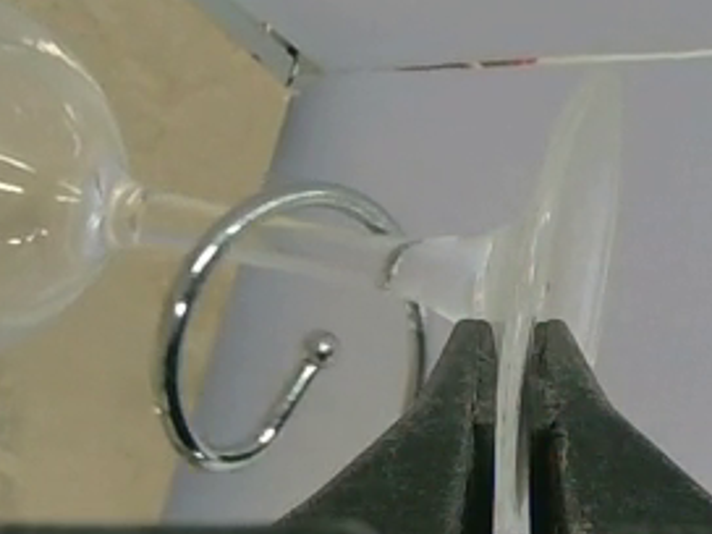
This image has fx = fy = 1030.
Is the spot at (150, 318) further away from the camera than the spot at (367, 116)? (yes/no)
no
How far is the spot at (595, 464) from the spot at (456, 443) in cm? Tell me briefly.
approx 1.4 centimeters
Okay, the spot at (197, 124) versus the spot at (595, 464): which one's closer to the camera? Answer in a sentence.
I'd say the spot at (595, 464).
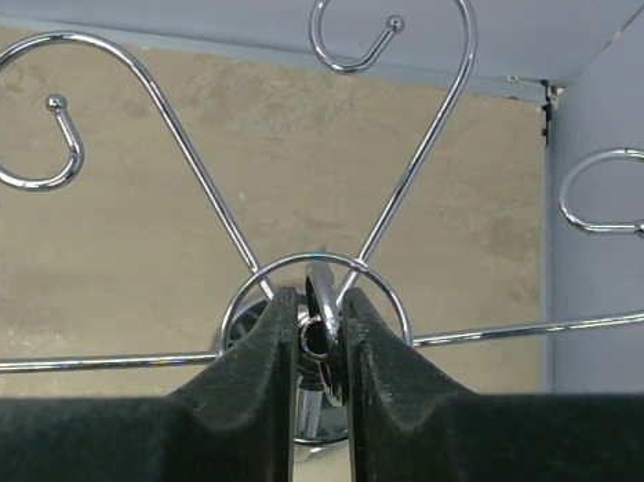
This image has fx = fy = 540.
Is the spot at (40, 17) further away from the camera than the spot at (639, 138)? (yes/no)
yes
How far is the spot at (117, 87) from the spot at (333, 219) in cm? Tell me briefly.
approx 24.8 centimeters
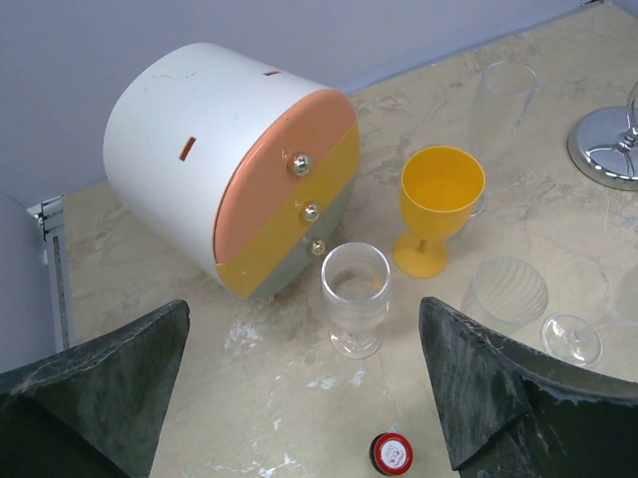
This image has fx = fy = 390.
Is the spot at (41, 239) further away from the camera than the spot at (170, 453)? (yes/no)
yes
How far is the spot at (423, 427) from the spot at (158, 318) in cm? Tell me briefly.
approx 39.3 centimeters
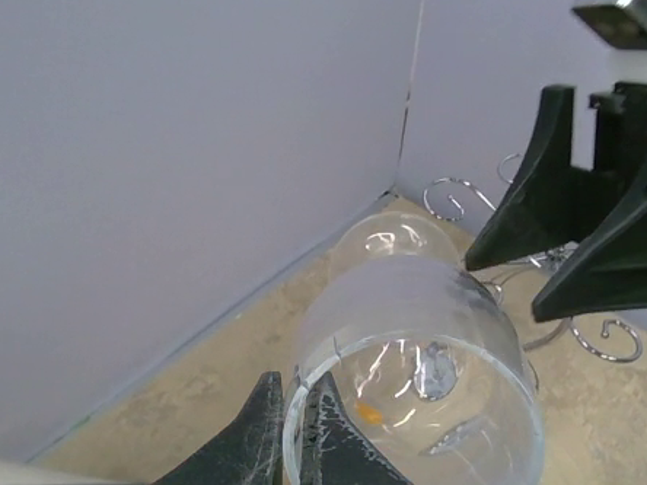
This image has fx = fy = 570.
Is the spot at (45, 243) further away from the camera than the spot at (381, 102)? (yes/no)
no
How far is the spot at (16, 292) from the spot at (153, 56) in cm? Tell me briefly.
approx 27.5 centimeters
